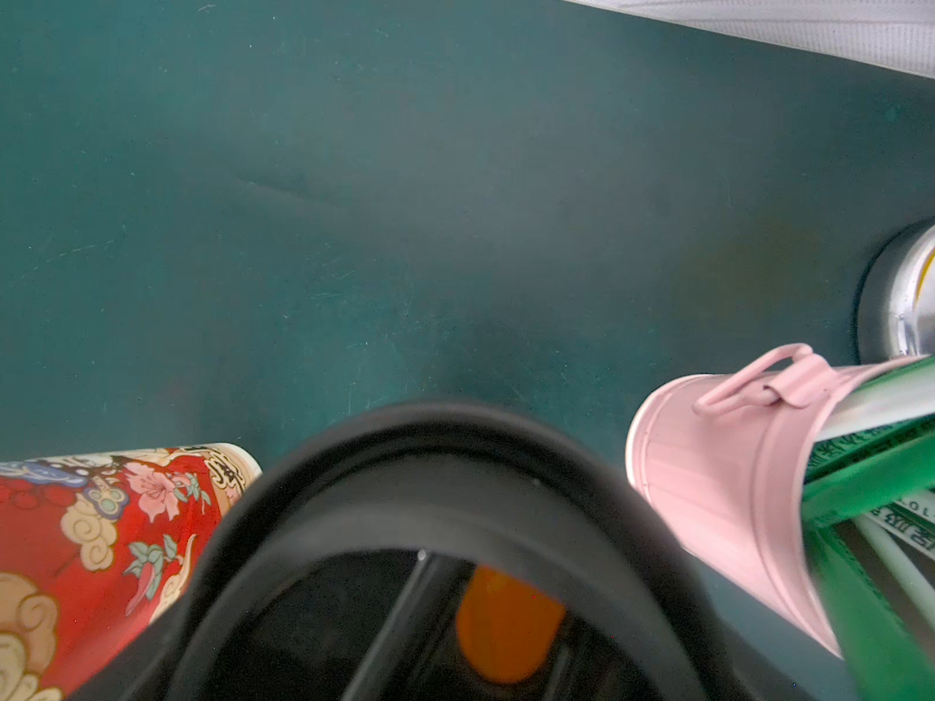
the pink straw bucket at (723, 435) lateral displacement from the jaws - 115 mm to the right
TCP advance needed to reach the pink straw bucket - 60 mm
